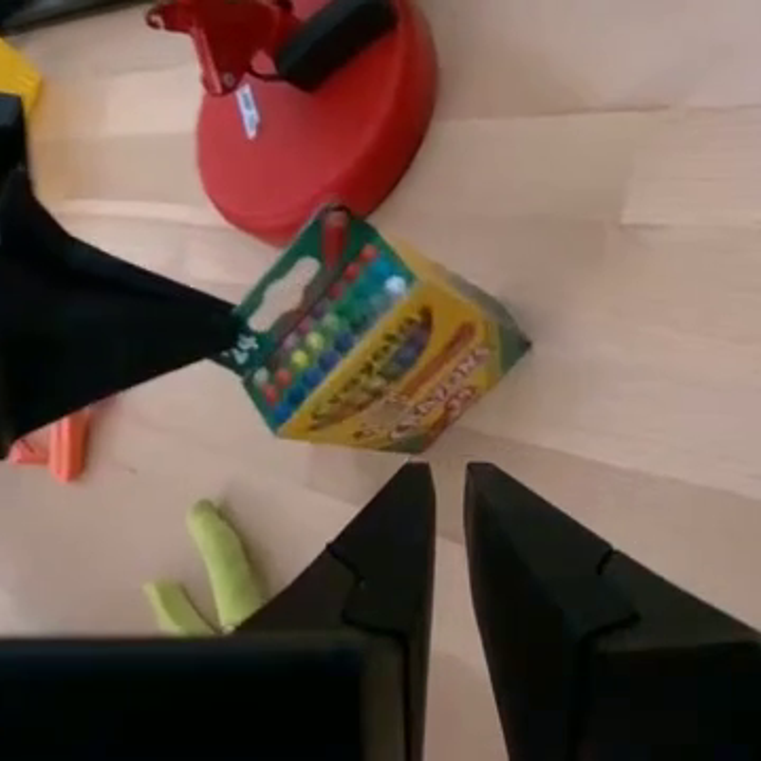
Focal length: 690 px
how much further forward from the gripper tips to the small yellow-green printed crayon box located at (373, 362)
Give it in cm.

Around 11.7 cm to go.

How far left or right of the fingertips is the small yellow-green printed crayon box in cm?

1.7 cm left.

